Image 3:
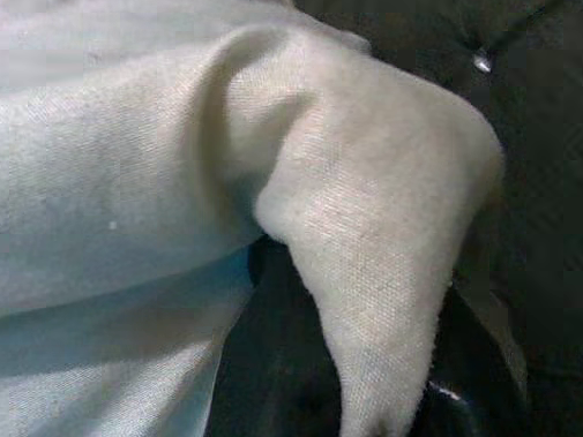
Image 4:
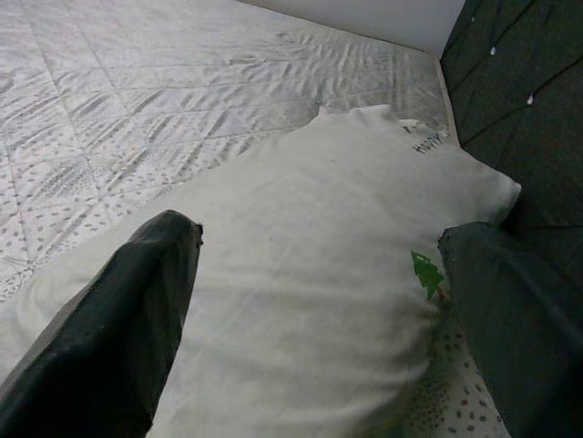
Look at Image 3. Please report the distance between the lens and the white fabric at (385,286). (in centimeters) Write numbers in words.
Six centimetres.
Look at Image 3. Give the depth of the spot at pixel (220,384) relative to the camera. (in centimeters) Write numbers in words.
Six centimetres.
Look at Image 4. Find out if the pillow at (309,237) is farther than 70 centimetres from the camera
No.
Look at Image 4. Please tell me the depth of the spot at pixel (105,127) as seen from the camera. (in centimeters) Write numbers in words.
Sixty-four centimetres.
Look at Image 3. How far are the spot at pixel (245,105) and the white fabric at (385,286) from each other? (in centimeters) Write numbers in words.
Three centimetres.
